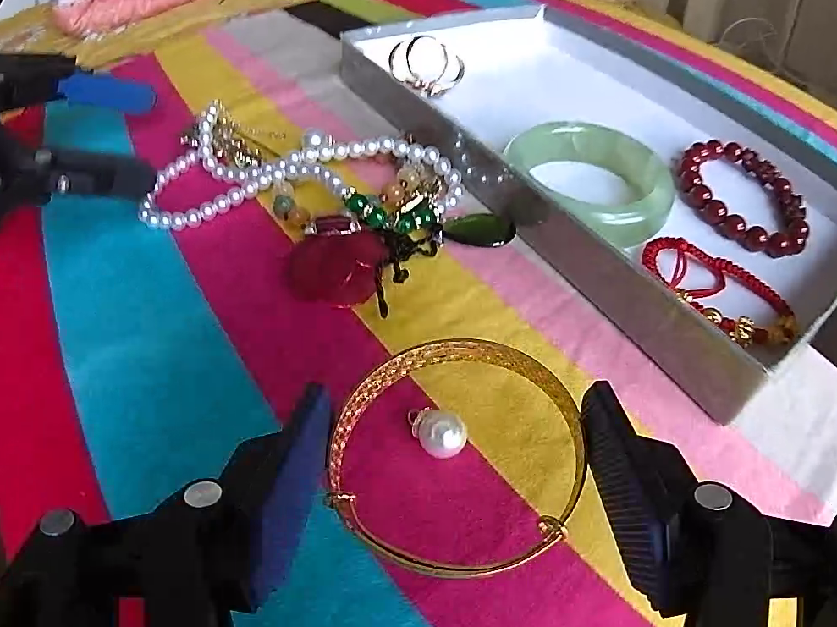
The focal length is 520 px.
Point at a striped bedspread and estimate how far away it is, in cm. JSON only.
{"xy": [88, 342], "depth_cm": 16.5}
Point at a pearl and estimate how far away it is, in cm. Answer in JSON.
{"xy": [441, 430], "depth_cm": 13.8}
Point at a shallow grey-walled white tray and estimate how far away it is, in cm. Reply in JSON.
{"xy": [539, 63], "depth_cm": 34.2}
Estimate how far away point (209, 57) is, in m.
0.359
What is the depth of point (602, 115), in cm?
29.3
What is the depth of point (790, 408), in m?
0.156
